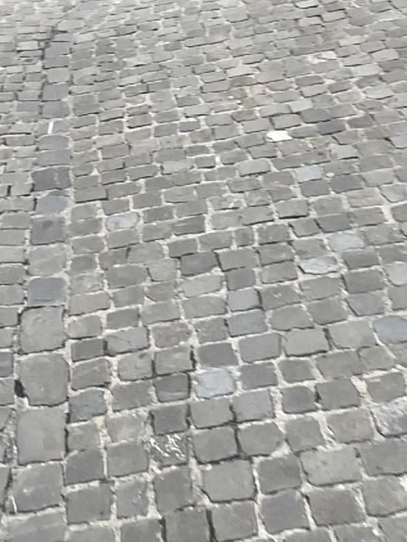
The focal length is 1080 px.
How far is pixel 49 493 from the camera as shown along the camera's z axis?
2.24 meters

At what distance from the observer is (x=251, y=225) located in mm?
3050

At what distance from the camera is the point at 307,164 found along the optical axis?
331 centimetres

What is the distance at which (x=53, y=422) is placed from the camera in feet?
7.94

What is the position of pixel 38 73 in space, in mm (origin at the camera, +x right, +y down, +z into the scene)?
(-666, -796, 4298)

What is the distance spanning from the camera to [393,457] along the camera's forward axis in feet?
7.22

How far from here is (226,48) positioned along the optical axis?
168 inches

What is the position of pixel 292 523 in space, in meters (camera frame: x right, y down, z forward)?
(0.16, 0.47, 2.09)

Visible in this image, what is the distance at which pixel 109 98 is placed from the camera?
400 cm

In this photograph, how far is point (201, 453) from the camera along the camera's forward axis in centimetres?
228

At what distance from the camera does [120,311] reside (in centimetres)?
277
